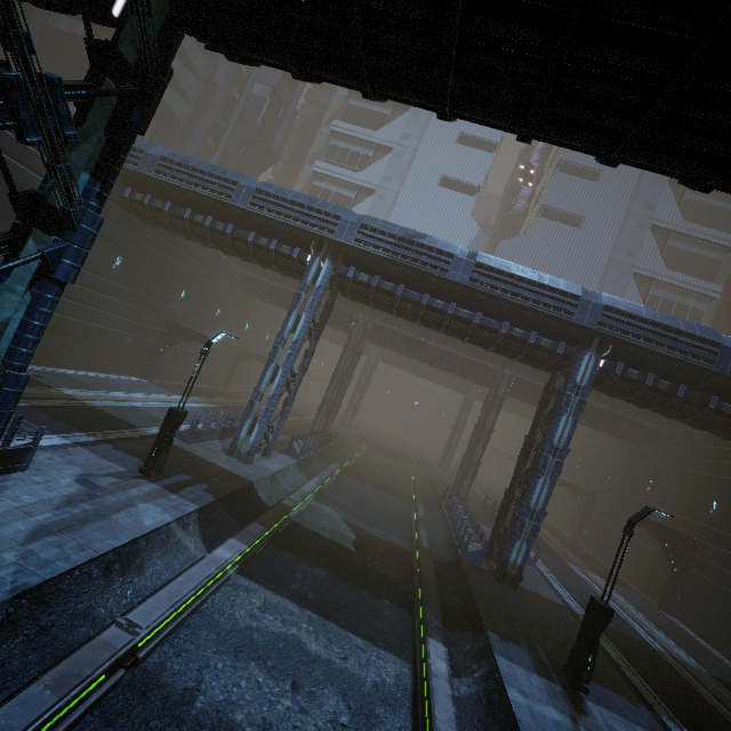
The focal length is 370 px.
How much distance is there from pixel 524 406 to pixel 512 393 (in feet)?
50.4

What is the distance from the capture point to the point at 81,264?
641 cm

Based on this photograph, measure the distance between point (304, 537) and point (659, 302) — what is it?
46.1m

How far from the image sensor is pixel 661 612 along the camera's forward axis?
22.2 metres

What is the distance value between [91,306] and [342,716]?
79.6 feet

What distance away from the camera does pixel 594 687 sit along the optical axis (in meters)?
11.0

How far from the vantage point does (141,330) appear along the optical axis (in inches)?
1035

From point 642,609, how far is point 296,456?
72.8 ft

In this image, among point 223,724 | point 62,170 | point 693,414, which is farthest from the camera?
point 693,414

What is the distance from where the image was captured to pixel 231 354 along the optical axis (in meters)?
39.5

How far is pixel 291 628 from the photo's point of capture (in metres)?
9.92

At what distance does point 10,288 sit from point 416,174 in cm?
4700

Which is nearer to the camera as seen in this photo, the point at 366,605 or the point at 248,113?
the point at 366,605

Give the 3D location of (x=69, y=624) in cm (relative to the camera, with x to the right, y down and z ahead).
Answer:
(-579, 505, 714)

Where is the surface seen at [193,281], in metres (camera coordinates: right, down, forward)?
(-13.90, -6.79, 29.56)

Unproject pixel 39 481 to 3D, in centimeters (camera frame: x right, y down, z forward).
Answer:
(-887, 315, 995)

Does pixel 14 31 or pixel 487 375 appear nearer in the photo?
pixel 14 31

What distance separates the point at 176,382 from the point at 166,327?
634cm

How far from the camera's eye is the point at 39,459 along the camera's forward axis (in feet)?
36.1

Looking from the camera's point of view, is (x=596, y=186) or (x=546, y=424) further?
(x=596, y=186)

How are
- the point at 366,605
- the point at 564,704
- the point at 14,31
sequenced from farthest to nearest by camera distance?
the point at 366,605 > the point at 564,704 > the point at 14,31

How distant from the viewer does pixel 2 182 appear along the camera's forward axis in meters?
16.0

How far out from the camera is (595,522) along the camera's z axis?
3334 centimetres
